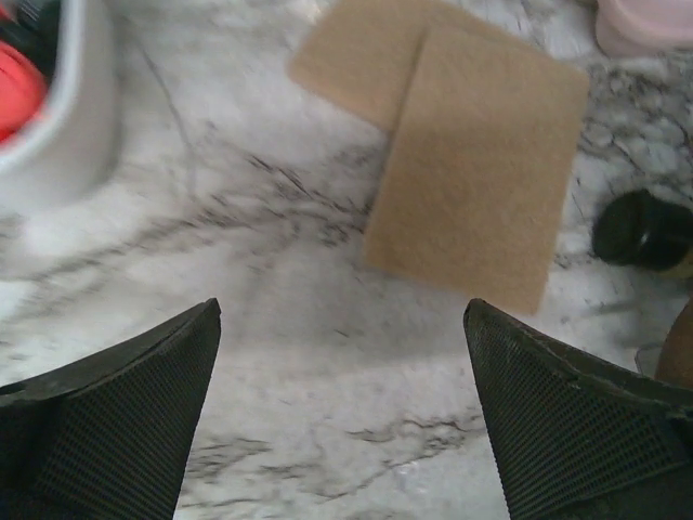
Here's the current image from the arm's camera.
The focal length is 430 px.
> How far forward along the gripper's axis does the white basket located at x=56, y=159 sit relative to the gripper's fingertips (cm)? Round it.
7 cm.
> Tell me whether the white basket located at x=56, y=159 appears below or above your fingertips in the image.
Above.
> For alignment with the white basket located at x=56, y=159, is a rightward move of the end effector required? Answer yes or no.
No.
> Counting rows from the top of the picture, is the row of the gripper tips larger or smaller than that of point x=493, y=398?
Smaller.
